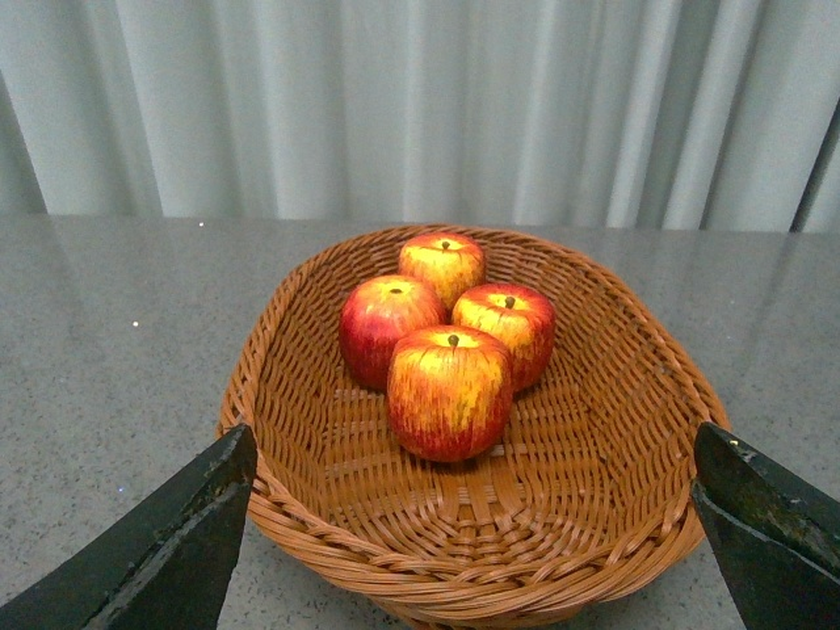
(1) Check whether the apple basket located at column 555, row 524 lies right of the TCP. Answer in JSON.
Solution: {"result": true}
(2) Tell me the along-axis distance from the gripper's tips to the apple basket. I need it in millimeters. Answer in JSON.
Solution: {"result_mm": 90}
(3) Need the vertical delta between the gripper's pointing axis and the apple basket in tool coordinates. I need it in millimeters. Answer in JSON. Positive means up.
Solution: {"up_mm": -139}
